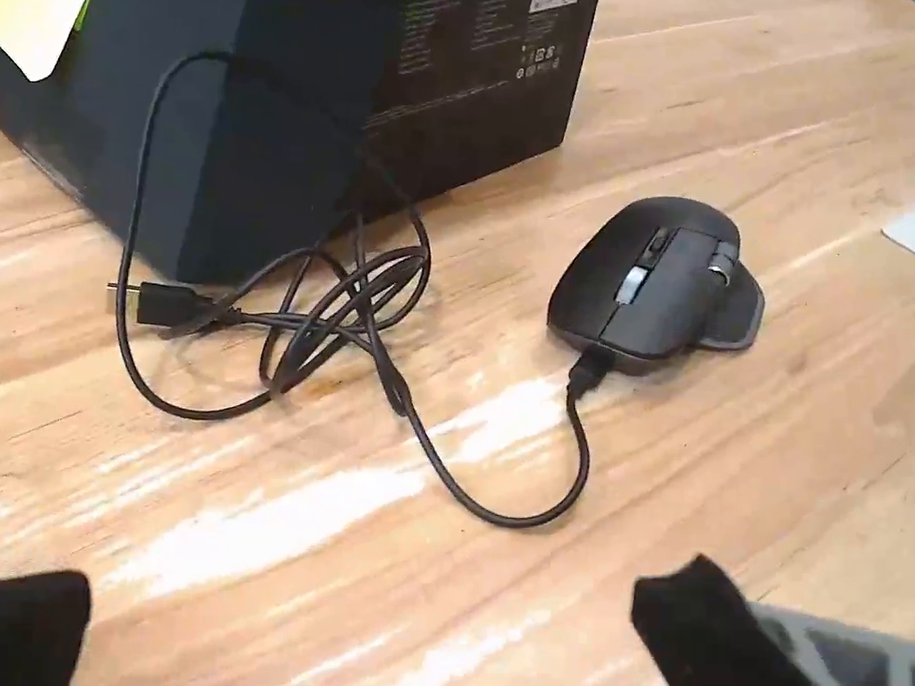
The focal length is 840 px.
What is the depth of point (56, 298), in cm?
34.5
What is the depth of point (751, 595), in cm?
25.7
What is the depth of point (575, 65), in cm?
44.9
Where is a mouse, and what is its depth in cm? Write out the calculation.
Position in the image: (659, 286)
Endpoints: (548, 306), (741, 263)
Span in the image = √((741 − 548)² + (306 − 263)²) = 198 px
Actual span ≈ 7.8 cm
Depth = focal length × actual span ÷ span in the image = 840 × 7.8 ÷ 198 = 33.1 cm
